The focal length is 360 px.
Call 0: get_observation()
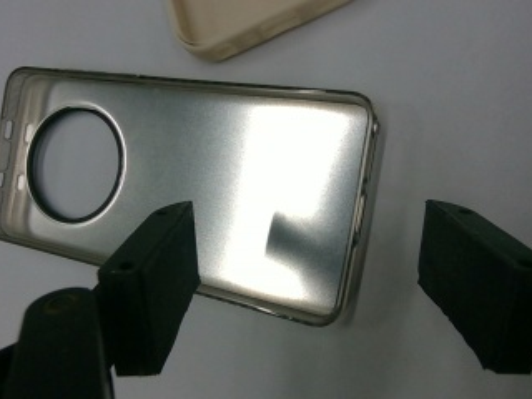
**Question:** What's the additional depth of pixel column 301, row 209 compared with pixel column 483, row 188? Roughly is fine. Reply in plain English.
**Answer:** Pixel column 301, row 209 is 0.02 metres farther back.

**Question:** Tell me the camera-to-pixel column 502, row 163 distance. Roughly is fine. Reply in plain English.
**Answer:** Depth: 0.11 metres.

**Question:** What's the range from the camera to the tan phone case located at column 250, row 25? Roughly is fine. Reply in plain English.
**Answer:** Roughly 0.14 metres from the viewpoint.

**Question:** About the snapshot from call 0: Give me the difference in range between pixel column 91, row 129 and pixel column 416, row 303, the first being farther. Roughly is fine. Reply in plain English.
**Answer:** 0.05 metres more distance.

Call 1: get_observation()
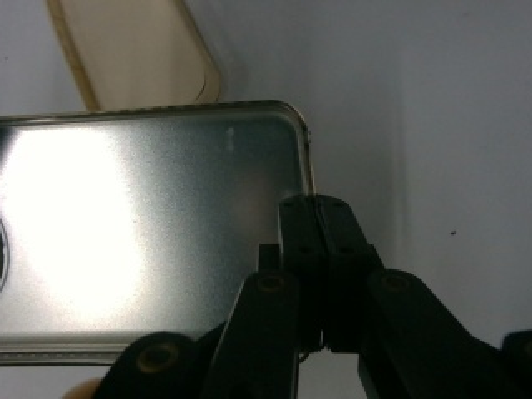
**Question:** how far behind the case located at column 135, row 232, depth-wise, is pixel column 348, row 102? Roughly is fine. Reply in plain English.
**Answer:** Roughly 0.04 metres farther from the camera.

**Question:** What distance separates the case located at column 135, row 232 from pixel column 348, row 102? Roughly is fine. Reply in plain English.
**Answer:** roughly 0.10 metres

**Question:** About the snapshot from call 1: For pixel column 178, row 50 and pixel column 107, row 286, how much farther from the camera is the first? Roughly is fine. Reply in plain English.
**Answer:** Depth difference is 0.07 metres.

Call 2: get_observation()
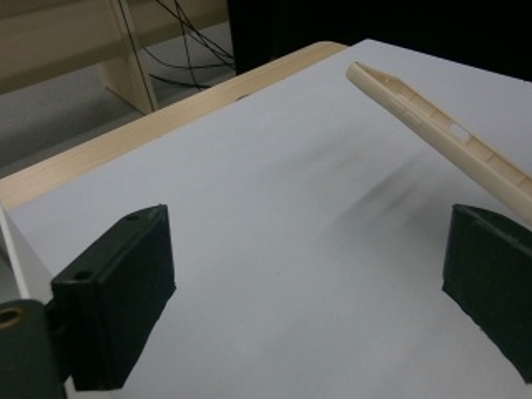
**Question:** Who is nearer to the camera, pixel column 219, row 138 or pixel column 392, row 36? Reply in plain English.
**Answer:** Pixel column 219, row 138, I think.

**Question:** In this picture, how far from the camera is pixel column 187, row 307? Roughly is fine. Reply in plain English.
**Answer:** Looks like 0.26 metres.

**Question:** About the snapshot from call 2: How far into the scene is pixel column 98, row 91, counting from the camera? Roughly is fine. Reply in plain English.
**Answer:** Somewhere near 2.08 metres.

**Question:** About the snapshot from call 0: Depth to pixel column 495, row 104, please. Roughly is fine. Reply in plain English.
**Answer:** Roughly 0.12 metres.

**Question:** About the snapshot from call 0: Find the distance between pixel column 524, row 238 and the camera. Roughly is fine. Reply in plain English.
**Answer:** Its depth is about 0.11 metres.

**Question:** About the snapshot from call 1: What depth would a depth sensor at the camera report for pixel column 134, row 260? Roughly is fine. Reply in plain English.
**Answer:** 0.13 metres or so.

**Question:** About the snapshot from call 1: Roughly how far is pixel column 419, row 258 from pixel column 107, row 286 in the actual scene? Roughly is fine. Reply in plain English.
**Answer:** The distance is about 0.12 metres.

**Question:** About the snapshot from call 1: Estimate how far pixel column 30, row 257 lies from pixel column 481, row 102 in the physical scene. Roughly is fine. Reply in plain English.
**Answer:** Looks like 0.18 metres.

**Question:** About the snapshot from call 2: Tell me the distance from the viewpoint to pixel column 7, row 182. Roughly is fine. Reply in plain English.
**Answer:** 0.43 metres from the camera.

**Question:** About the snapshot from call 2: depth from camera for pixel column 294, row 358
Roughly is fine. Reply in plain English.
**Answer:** Close to 0.22 metres.

